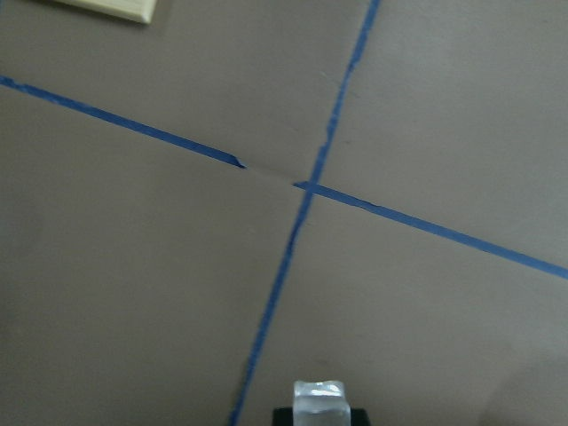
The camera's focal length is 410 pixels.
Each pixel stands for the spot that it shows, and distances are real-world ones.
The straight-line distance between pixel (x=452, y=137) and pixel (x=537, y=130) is 87 millimeters.
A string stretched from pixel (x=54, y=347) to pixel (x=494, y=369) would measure 470 millimeters.
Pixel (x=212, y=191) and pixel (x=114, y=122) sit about 132 millimeters from each other.
